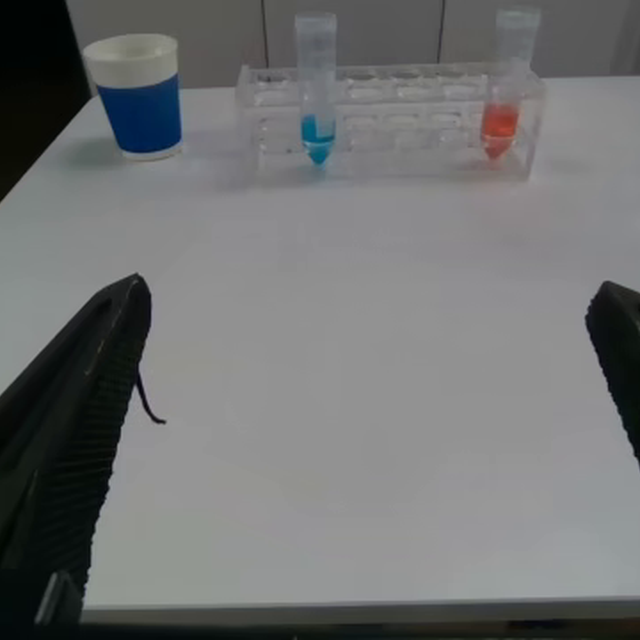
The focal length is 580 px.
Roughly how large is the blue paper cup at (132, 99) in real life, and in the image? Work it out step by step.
Real size ≈ 10.7 cm
Endpoints: (129, 36), (135, 159)
Size in pixels = √((135 - 129)² + (159 - 36)²) = 123 px
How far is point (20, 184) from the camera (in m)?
0.494
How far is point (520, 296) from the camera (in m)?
0.359
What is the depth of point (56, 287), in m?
0.380
